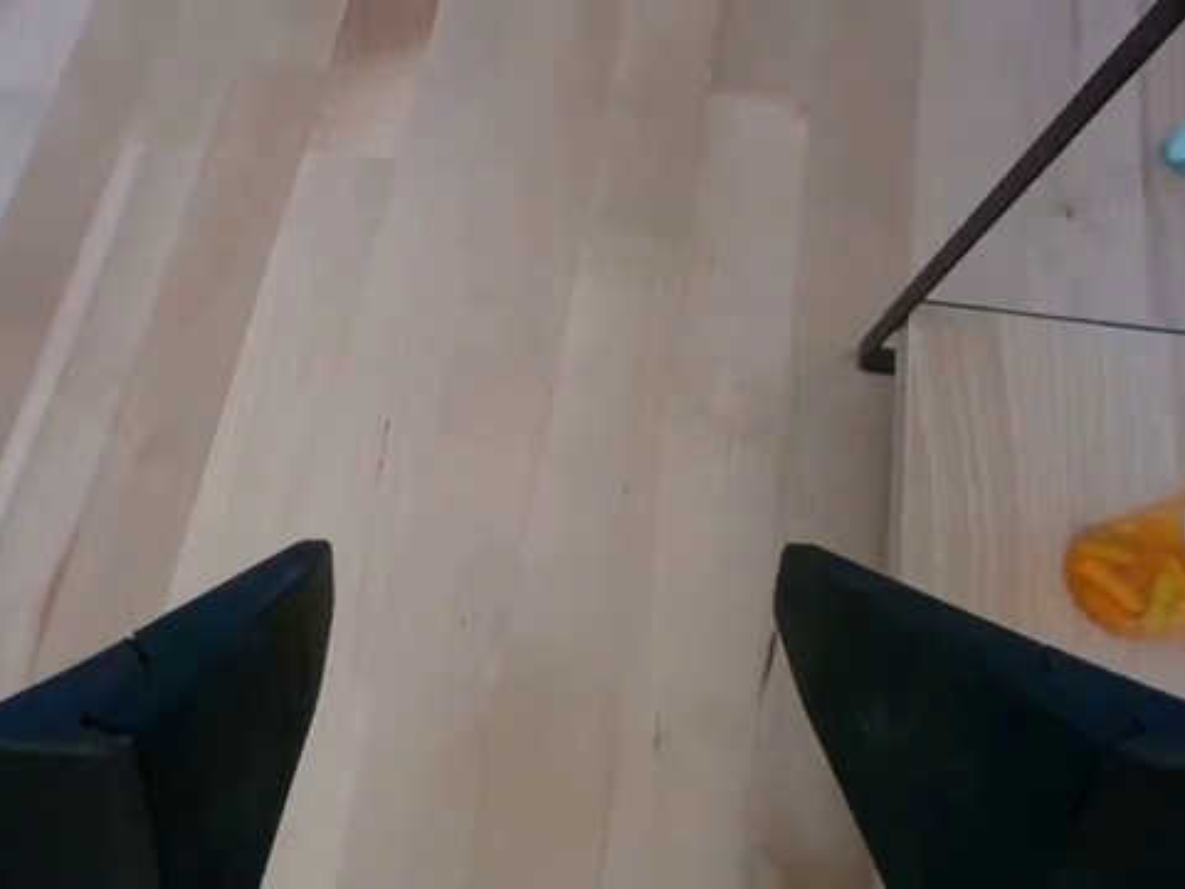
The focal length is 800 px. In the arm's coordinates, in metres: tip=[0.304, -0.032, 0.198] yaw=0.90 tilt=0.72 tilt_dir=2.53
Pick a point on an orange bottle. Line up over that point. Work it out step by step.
Orange bottle: pixel (1166, 559)
Going straight down, the gripper lands at: (542, 701)
Gap right in the picture ≈ 0.170 m
Gap up in the picture ≈ 0.028 m
Picture right, in the arm's axes = (cos(yaw), sin(yaw)) = (cos(0.90), sin(0.90)) = (0.622, 0.783)
Picture up, in the arm's axes = (-sin(yaw), cos(yaw)) = (-0.783, 0.622)
Move = gap right · picture right + gap up · picture up = 0.170 · (0.622, 0.783) + 0.028 · (-0.783, 0.622) = (0.084, 0.151) m
Target = tip + move = (0.304, -0.032) + (0.084, 0.151) = (0.388, 0.119) m
Length of the move = √(0.084² + 0.151²) = 0.173 m
Already lined up (within 0.02 m)? 0.173 ≥ 0.02, so no
